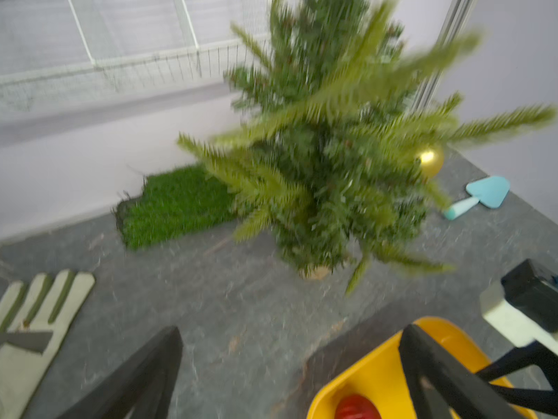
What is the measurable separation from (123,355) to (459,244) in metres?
0.62

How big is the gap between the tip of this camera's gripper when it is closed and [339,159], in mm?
149

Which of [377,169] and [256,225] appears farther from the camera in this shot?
[256,225]

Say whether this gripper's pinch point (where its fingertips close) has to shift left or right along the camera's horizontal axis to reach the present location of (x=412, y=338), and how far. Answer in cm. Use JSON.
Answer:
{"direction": "right", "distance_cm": 4.7}

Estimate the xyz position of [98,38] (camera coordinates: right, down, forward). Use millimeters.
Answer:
(-288, -256, 379)

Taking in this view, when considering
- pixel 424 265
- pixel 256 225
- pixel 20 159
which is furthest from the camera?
pixel 20 159

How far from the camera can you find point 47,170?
48.4 centimetres

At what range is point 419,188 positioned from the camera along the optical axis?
0.18 meters

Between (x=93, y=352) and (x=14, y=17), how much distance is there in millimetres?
465

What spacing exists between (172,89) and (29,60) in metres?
0.20

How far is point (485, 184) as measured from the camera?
0.54 metres

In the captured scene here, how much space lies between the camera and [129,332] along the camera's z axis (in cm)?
38.9

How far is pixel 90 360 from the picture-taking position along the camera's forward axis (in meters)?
0.37

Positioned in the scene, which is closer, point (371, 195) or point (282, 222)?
point (371, 195)

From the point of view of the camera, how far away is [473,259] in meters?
0.44

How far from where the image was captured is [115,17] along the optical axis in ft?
1.22

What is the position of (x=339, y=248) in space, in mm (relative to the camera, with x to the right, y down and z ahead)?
(57, 34, 222)

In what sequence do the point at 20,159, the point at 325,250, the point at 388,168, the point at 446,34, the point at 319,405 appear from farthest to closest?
the point at 446,34 > the point at 20,159 > the point at 319,405 > the point at 325,250 > the point at 388,168

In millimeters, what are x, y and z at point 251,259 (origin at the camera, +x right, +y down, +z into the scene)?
(-52, 90, 459)

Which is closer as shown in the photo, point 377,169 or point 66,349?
point 377,169

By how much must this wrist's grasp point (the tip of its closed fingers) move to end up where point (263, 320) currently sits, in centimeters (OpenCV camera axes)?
(-2.7, 12.1, 29.6)

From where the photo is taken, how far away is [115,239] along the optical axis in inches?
19.73

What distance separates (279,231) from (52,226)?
572mm

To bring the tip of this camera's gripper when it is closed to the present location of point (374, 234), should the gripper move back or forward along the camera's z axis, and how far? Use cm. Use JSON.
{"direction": "forward", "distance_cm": 10.4}

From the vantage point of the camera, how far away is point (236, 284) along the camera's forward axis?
0.43 meters

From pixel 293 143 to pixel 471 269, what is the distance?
0.44 meters

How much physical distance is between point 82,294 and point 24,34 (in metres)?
0.39
